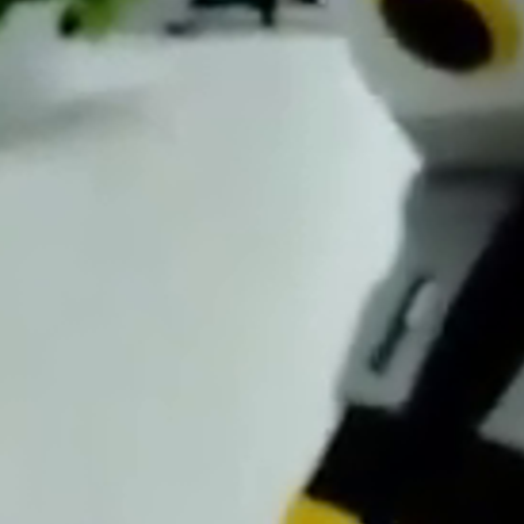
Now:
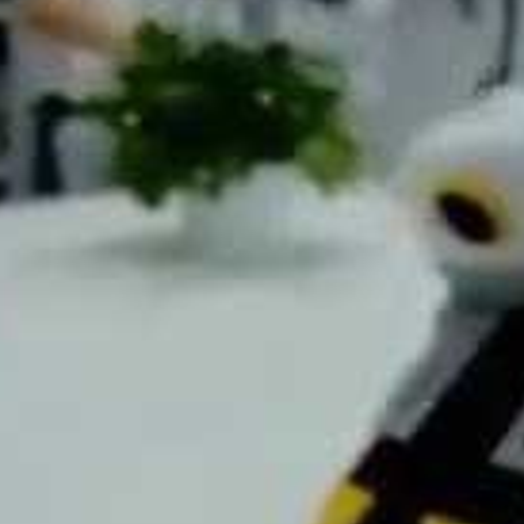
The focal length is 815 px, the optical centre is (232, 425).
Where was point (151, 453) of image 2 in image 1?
out of view
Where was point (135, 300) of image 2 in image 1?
out of view
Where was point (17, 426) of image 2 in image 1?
out of view
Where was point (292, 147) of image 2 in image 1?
out of view
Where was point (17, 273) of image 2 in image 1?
out of view
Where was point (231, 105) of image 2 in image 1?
out of view
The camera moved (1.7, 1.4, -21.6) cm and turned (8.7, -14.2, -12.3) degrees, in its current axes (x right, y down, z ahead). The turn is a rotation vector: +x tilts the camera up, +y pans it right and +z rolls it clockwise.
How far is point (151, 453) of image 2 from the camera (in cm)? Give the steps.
Match in image 1: out of view, so can't triangulate
Depth by eye ≈ 49.2 cm
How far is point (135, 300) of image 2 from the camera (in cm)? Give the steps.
Match in image 1: out of view, so can't triangulate
Depth by eye ≈ 82.7 cm
